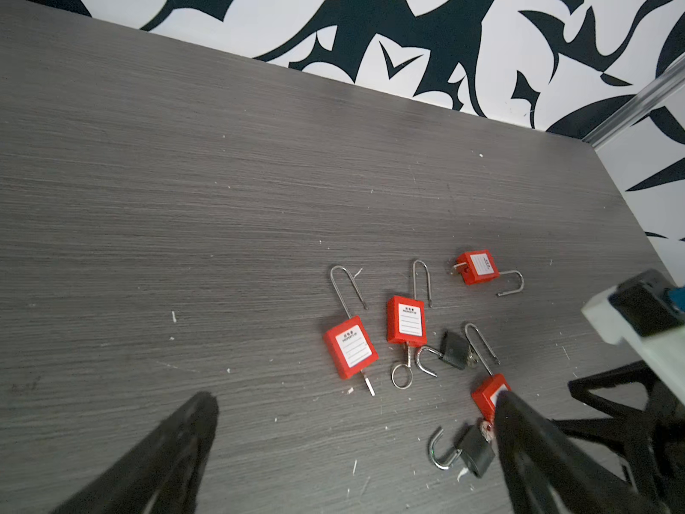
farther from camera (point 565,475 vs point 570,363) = point 570,363
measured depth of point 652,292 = 0.182 m
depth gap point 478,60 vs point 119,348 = 0.266 m
